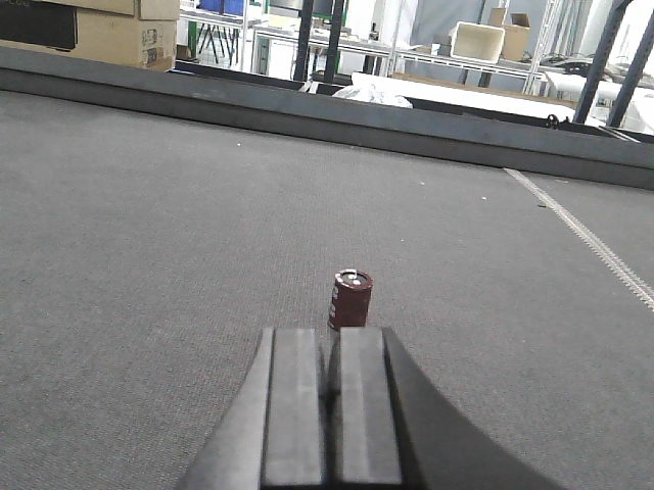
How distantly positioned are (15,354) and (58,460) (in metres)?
0.095

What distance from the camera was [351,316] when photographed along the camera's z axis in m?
0.382

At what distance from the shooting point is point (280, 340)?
0.106 metres

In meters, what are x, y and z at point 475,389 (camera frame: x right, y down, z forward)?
(0.105, 0.113, 0.352)

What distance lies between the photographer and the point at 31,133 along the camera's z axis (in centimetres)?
70.6

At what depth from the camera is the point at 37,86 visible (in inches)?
35.49

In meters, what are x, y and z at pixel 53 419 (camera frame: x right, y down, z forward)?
(-0.149, 0.105, 0.277)

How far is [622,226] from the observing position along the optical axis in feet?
2.352

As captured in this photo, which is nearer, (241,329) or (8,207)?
(241,329)

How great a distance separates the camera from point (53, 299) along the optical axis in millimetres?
374

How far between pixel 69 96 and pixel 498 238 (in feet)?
2.526

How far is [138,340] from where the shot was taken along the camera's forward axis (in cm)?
34.7

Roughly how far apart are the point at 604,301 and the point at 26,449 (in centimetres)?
49.6

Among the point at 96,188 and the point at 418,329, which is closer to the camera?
the point at 418,329

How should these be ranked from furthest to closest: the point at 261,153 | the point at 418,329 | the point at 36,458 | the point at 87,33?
the point at 87,33 → the point at 261,153 → the point at 418,329 → the point at 36,458

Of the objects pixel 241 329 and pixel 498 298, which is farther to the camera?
pixel 498 298

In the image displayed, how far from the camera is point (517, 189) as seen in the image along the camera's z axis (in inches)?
31.78

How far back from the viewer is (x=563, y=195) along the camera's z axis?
2.680 ft

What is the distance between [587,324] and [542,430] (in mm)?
168

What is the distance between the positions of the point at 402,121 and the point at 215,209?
45.6cm

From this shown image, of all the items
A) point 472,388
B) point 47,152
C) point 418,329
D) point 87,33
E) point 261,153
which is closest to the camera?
point 472,388

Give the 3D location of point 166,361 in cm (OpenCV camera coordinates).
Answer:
(-10.5, 8.8, 33.2)

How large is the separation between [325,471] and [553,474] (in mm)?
285
